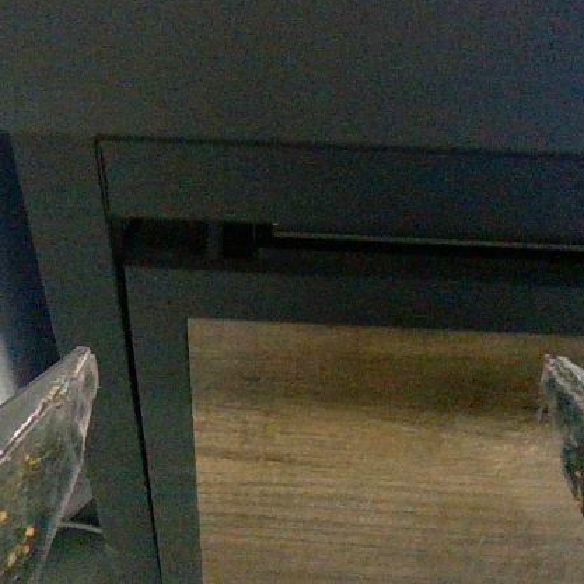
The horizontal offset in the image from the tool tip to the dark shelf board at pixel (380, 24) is 2.3 centimetres to the right.
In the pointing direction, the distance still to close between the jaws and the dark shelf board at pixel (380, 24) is 9.1 centimetres.
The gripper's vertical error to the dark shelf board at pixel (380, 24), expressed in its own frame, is 4.7 centimetres up.
